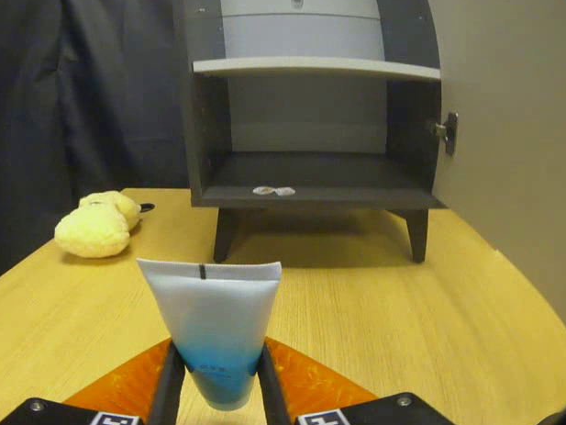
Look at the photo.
Tell me the distance from the viewpoint to the light wooden desk at (382, 313).
13.6 inches
As seen in the photo, which lies farther from the camera: the small dark cabinet at (313, 184) or pixel (15, 194)?
pixel (15, 194)
If I'm looking through this camera, how far away is the yellow plush toy at (95, 226)?
16.6 inches
Please tell me the depth of pixel (231, 128) as seen from the camera.
23.9 inches
Does the gap between the lens and pixel (411, 294) exceed 30 inches? Reply YES or NO.
NO
Which is at a greater distance from the camera, pixel (172, 386) or pixel (244, 100)?
pixel (244, 100)
